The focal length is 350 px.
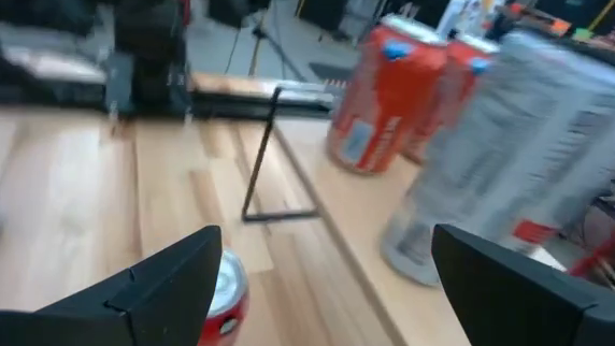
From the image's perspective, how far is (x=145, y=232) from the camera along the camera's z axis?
1.216ft

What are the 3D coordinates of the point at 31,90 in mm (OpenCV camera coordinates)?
(-377, -112, 463)

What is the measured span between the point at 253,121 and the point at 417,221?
45.4 centimetres

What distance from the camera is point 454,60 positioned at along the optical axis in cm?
31.8

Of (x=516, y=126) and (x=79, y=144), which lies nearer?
(x=516, y=126)

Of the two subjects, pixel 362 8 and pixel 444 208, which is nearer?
pixel 444 208

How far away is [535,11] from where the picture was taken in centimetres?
259.7

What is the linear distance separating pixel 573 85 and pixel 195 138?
478 mm

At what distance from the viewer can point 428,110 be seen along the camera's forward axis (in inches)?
13.55

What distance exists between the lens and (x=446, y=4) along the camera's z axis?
14.276 ft

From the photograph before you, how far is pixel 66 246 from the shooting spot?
1.082 ft

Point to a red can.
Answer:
(222,297)

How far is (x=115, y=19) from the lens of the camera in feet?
1.484

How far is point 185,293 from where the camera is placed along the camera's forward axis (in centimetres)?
7.9

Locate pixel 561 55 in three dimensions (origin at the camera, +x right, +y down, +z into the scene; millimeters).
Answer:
(110, -51, 154)

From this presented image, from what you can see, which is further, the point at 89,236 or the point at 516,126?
the point at 89,236

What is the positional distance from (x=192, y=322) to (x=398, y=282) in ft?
0.567
